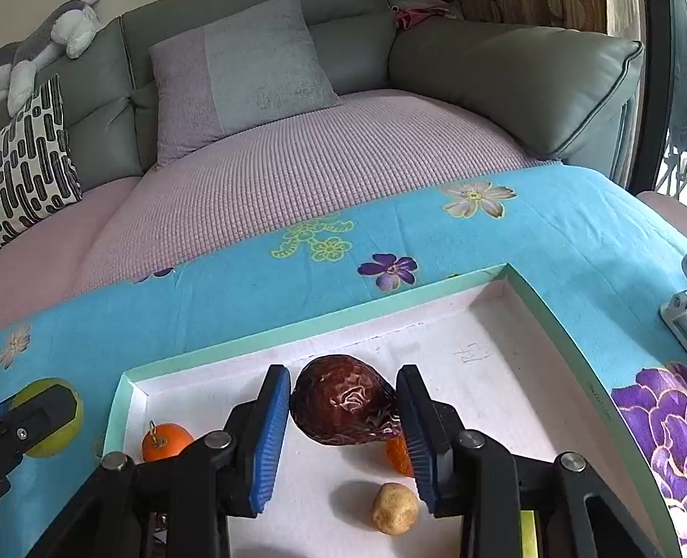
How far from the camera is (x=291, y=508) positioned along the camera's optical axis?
0.517 ft

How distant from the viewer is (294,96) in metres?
0.625

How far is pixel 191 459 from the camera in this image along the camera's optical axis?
71 millimetres

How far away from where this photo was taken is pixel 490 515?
0.053 meters

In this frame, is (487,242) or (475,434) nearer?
(475,434)

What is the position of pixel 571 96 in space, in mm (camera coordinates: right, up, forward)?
(321, 258, 363)

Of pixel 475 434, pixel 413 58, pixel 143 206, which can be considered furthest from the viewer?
pixel 413 58

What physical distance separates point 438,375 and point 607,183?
0.336 metres

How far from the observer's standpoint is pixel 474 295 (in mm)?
232

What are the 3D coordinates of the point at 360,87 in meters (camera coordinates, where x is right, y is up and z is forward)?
(0.045, 0.491, 0.797)

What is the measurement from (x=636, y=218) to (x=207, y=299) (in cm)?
43.9

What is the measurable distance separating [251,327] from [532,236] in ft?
0.835

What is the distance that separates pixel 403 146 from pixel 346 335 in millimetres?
319

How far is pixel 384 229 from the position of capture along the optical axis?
32.4 cm

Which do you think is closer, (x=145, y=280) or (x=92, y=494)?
(x=92, y=494)

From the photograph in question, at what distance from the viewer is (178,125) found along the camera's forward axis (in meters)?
0.619

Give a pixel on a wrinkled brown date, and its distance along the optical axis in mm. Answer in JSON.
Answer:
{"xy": [344, 399], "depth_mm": 117}

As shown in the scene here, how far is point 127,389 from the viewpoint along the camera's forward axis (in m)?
0.209
